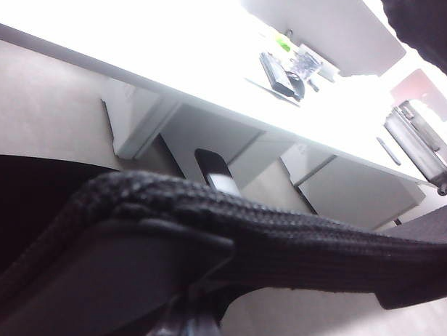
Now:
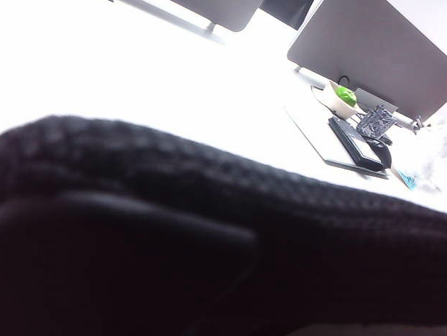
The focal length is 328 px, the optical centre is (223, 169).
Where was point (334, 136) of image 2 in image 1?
[261, 66]
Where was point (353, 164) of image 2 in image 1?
[270, 88]
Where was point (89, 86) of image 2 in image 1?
out of view
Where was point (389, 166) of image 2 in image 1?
[302, 97]
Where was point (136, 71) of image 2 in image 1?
out of view
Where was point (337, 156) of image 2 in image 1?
[259, 81]
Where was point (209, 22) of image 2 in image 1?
out of view
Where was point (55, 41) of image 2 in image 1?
out of view
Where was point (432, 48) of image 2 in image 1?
[371, 16]
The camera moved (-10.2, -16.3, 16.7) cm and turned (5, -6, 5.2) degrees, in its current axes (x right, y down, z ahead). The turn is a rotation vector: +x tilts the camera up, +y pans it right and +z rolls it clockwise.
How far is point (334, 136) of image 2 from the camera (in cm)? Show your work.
In image 1: (261, 66)
Lens distortion: small
With the camera's turn undone = (261, 66) rotated by (-5, 6, -5.2) degrees = (287, 91)
Parallax in x = 287 - 334 = -47 px
Pixels from centre = 287 - 223 = 64 px
Depth = (focal length * move right - pixels from centre * move ahead) / parallax = (328 * (-10.2) - 64 * 16.7) / (-47) = (-3345.6 - 1068.8) / (-47) = -4414.4 / (-47) = 93.9 cm
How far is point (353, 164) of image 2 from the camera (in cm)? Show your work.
In image 1: (270, 88)
Lens distortion: small
With the camera's turn undone = (270, 88) rotated by (-5, 6, -5.2) degrees = (298, 111)
Parallax in x = 298 - 353 = -55 px
Pixels from centre = 298 - 223 = 75 px
Depth = (focal length * move right - pixels from centre * move ahead) / parallax = (328 * (-10.2) - 75 * 16.7) / (-55) = (-3345.6 - 1252.5) / (-55) = -4598.1 / (-55) = 83.6 cm
